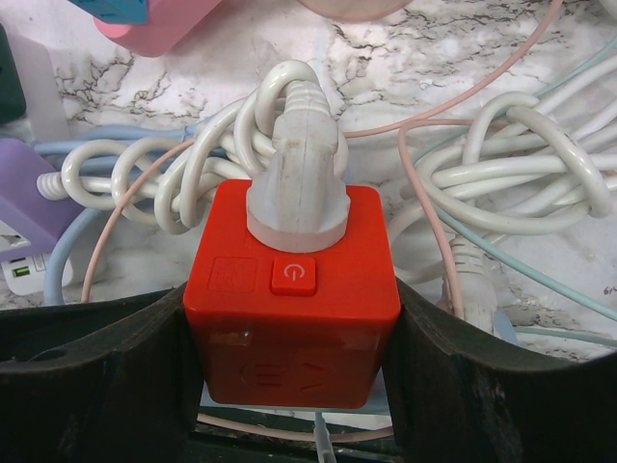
Does the distance from the fingertips to the red cube socket, in a straight line, come to more than 60 mm? -> no
With respect to the white plug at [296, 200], does the red cube socket appear down or up in the frame? -> down
